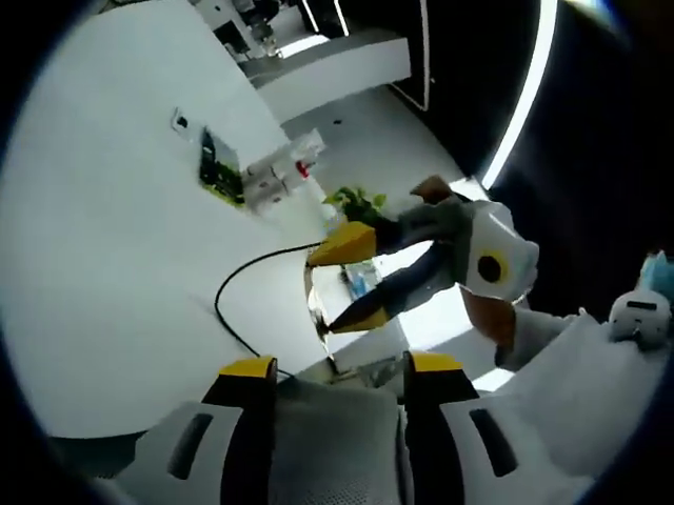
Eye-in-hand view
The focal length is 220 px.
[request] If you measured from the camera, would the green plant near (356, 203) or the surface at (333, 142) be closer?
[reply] The green plant near (356, 203)
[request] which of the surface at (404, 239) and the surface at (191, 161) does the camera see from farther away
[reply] The surface at (191, 161)
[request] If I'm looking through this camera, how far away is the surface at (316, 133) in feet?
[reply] 1.2ft
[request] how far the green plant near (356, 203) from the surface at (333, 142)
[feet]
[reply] 7.8ft
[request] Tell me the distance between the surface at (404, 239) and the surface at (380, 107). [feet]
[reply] 12.7ft
